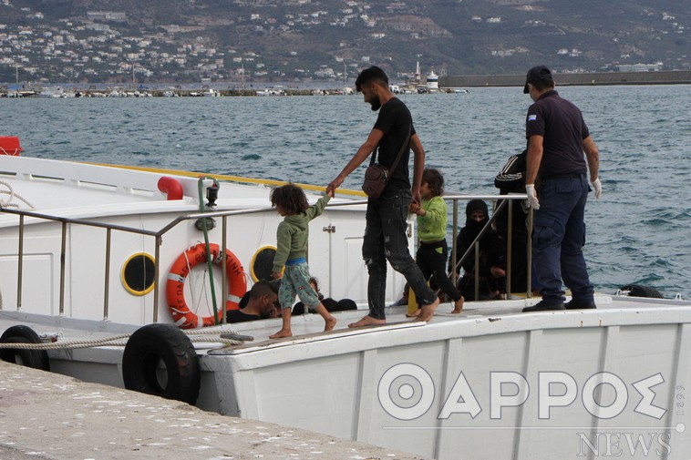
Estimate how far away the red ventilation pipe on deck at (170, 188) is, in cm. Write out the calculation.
Opposite edges: (157, 188), (182, 188)
Physical span ≈ 21.9 cm
Apparent span = 182 - 157 = 25 px
Focal length ≈ 2060 px
Depth = focal length * physical span / apparent span = 2060 * 21.9 / 25 = 1804.6 cm
